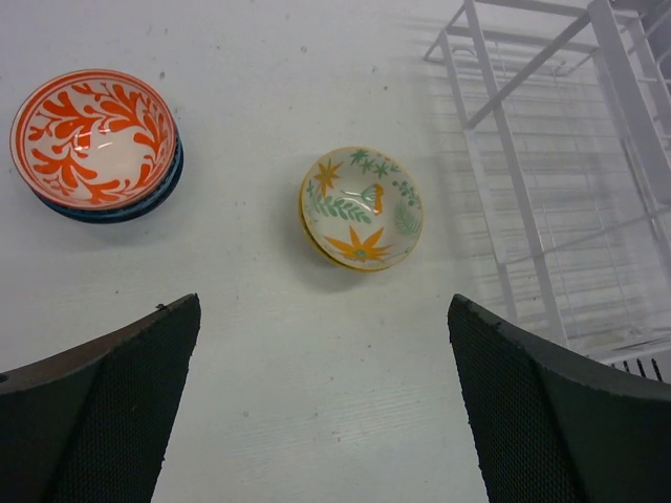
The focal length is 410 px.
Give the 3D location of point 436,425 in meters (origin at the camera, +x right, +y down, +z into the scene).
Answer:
(0.098, 0.177, 0.421)

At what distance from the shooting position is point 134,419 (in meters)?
0.10

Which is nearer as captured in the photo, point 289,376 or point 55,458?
point 55,458

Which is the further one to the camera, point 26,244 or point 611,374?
point 26,244

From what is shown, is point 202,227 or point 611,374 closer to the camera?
point 611,374

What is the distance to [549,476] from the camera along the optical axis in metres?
0.08

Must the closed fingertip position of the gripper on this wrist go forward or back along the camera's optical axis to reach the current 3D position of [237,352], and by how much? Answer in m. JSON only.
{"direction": "forward", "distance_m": 0.231}

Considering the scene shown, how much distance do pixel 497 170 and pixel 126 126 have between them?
43.0 cm

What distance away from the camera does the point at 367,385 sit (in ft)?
1.34

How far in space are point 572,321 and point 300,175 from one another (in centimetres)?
38.3

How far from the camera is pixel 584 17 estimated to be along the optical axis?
298 millimetres

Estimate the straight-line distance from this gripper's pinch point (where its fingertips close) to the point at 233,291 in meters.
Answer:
0.26

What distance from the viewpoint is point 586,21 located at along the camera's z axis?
30.0 centimetres

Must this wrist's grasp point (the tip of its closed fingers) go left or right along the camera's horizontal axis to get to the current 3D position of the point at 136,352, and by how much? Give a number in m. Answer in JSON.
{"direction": "left", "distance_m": 0.045}

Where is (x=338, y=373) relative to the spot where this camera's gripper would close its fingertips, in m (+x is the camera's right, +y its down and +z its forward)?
(0.004, 0.093, 0.255)

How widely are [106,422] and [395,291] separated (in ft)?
1.21

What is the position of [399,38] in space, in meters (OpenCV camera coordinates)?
(0.076, -0.287, 0.537)

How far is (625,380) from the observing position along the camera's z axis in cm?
7.2

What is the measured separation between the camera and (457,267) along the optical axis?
47.6 centimetres

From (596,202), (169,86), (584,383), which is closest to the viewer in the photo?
(584,383)

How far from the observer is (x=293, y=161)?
1.456 feet

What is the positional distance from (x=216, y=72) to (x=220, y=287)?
0.24 metres

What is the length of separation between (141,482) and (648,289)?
0.67 meters

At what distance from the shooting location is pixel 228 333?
38.1cm

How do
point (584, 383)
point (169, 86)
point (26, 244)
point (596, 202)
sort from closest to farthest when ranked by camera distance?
point (584, 383)
point (26, 244)
point (169, 86)
point (596, 202)

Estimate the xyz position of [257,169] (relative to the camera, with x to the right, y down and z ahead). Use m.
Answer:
(-0.089, -0.090, 0.429)

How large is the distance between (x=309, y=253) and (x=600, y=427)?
1.221ft
